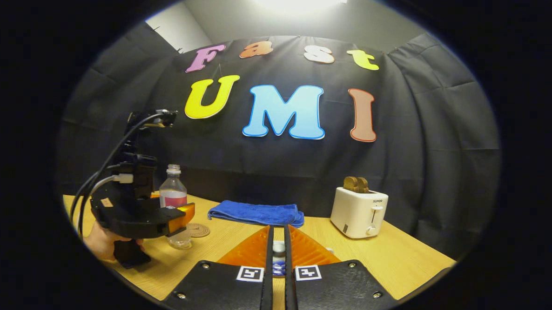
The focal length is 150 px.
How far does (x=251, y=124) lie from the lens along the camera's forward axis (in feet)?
2.097

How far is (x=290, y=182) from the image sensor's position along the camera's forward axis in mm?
604

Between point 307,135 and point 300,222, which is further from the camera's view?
point 307,135

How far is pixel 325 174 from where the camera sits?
1.942ft

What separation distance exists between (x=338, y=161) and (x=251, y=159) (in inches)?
14.64

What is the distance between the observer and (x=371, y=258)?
225 millimetres

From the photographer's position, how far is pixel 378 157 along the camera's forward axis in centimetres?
57.7

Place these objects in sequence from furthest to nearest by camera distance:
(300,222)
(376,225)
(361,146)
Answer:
1. (361,146)
2. (300,222)
3. (376,225)

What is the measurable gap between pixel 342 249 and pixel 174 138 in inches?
35.59

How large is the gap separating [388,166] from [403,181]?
118 millimetres

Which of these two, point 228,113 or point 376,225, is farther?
point 228,113

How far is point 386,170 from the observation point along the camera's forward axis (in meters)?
0.566

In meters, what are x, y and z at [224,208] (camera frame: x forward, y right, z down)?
(0.500, -0.195, 0.225)

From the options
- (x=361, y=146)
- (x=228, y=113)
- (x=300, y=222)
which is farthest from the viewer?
(x=228, y=113)

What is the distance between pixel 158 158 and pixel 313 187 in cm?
84.0

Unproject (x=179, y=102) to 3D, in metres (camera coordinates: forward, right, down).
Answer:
(0.677, -0.549, -0.348)

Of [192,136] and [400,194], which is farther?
[192,136]

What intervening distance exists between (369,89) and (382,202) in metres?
0.656

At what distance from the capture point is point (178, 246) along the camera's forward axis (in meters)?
0.226

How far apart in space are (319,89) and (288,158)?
0.414 metres

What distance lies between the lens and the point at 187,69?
0.726m

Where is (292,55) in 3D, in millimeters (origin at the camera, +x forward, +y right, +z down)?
(678, 90, -663)

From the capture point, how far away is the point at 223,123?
0.653 meters
